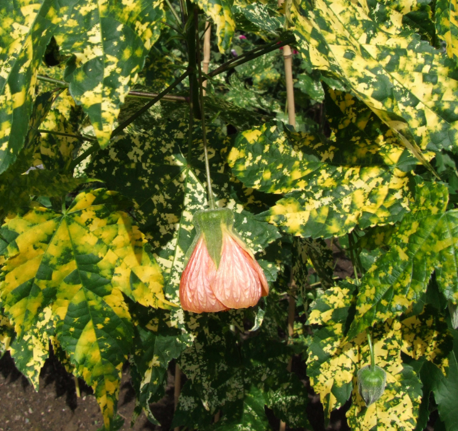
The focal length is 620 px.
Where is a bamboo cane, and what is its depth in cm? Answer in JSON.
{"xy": [206, 53], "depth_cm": 37.5}
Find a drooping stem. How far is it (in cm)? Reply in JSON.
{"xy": [203, 115], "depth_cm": 26.1}
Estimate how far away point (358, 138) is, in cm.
25.3
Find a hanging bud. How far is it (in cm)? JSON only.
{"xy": [220, 267], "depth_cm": 23.8}
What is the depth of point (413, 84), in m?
0.22
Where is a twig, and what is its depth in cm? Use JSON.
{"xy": [128, 95], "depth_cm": 29.1}
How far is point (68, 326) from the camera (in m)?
0.24
